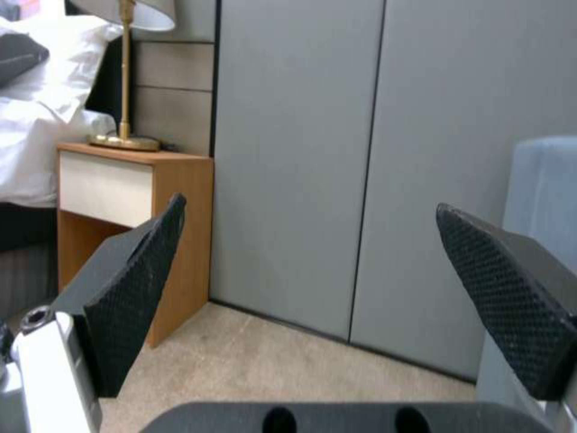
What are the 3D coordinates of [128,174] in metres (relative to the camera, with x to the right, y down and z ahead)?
(-0.459, -0.091, 0.828)

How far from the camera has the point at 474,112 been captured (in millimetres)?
816

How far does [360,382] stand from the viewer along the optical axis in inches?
33.99

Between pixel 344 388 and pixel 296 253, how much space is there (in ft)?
1.194

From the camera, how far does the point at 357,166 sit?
3.059 ft

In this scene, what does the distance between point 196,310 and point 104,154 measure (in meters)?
0.512

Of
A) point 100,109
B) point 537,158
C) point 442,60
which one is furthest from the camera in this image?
point 100,109

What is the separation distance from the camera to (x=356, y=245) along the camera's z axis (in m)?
0.968

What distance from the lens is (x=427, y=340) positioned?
939 millimetres

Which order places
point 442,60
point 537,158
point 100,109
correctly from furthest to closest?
point 100,109 → point 442,60 → point 537,158

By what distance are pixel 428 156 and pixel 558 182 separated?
0.311m

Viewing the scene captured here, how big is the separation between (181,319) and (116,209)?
13.66 inches

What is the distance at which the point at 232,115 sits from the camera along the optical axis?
1040 mm

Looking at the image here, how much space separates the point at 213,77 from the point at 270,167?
322mm

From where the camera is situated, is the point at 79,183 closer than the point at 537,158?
No

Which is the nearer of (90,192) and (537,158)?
(537,158)

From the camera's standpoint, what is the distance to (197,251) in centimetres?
105.4

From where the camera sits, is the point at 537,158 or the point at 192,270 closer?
the point at 537,158

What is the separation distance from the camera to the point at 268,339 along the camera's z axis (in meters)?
1.003

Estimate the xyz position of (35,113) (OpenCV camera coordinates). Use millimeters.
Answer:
(-752, -231, 855)

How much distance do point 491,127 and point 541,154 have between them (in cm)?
20.5

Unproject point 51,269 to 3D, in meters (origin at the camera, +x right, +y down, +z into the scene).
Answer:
(-0.842, 0.141, 1.024)

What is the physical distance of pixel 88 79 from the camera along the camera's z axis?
40.82 inches
